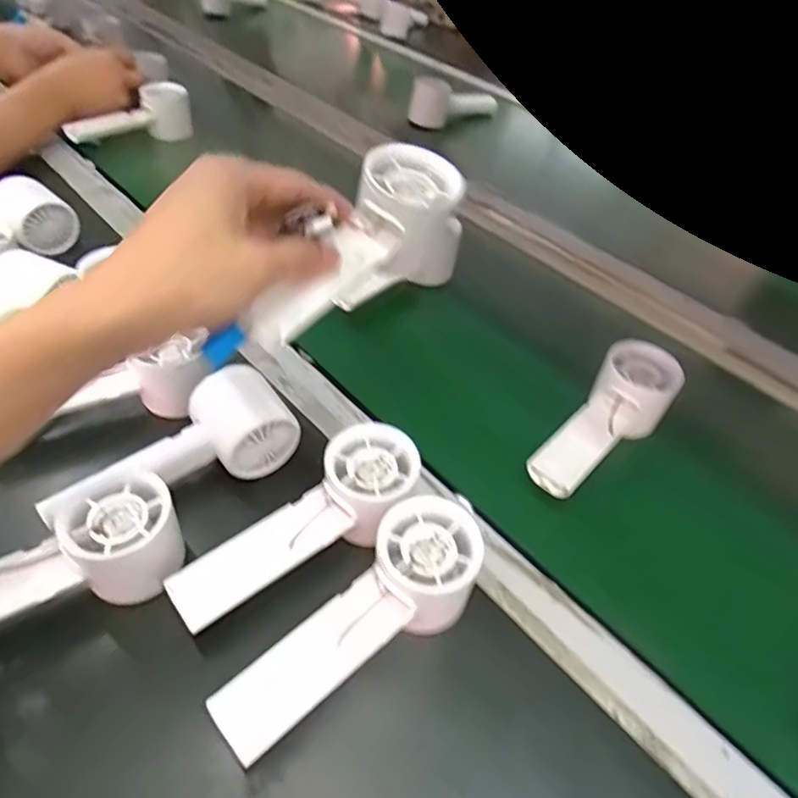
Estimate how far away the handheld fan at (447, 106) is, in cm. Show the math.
Edges: (409, 95), (494, 114)
Real span ≈ 13.8 cm
Span in the image = √((494 − 409)² + (114 − 95)²) = 87 px
Focal length ≈ 580 px
Distance from the camera = focal length × real span / span in the image = 580 × 13.8 / 87 = 92.0 cm
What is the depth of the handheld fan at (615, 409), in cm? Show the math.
Edges: (661, 348), (553, 496)
Real span ≈ 14.0 cm
Span in the image = √((661 − 553)² + (496 − 348)²) = 183 px
Distance from the camera = focal length × real span / span in the image = 580 × 14.0 / 183 = 44.4 cm
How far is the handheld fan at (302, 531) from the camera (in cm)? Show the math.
Edges: (190, 632), (412, 441)
Real span ≈ 17.5 cm
Span in the image = √((412 − 190)² + (632 − 441)²) = 293 px
Distance from the camera = focal length × real span / span in the image = 580 × 17.5 / 293 = 34.6 cm
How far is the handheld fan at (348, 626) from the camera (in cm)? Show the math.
Edges: (472, 513), (237, 760)
Real span ≈ 18.0 cm
Span in the image = √((472 − 237)² + (760 − 513)²) = 341 px
Distance from the camera = focal length × real span / span in the image = 580 × 18.0 / 341 = 30.6 cm
